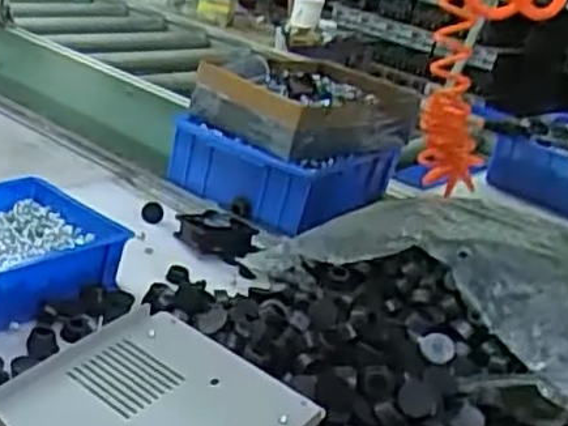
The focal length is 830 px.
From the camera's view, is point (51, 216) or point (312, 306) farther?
point (51, 216)

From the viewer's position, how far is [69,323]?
2.204 ft

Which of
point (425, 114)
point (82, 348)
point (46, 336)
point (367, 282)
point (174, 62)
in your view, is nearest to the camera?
point (82, 348)

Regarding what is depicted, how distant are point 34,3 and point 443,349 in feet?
5.66

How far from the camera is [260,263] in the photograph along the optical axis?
797 mm

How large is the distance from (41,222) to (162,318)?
0.20 m

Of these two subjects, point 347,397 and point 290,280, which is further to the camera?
point 290,280

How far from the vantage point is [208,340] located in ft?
2.03

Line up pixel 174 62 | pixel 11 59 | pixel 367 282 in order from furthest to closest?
pixel 174 62 → pixel 11 59 → pixel 367 282

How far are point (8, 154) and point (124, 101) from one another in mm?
403

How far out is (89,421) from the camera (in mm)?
537

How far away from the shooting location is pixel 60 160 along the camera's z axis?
1.05 meters

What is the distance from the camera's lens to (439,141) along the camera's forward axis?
49.23 inches

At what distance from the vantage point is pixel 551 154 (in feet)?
4.50

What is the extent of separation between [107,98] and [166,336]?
2.682ft

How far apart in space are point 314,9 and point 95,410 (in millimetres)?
2439

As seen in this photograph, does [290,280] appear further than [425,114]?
No

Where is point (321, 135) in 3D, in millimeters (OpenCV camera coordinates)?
(41, -90, 984)

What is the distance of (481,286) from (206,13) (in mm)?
1728

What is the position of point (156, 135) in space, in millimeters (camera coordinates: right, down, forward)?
(-193, -118, 1244)

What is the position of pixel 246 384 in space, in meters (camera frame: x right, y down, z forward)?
(-0.027, 0.119, 0.583)

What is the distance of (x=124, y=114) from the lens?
1.31 meters

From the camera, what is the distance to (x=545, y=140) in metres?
1.36
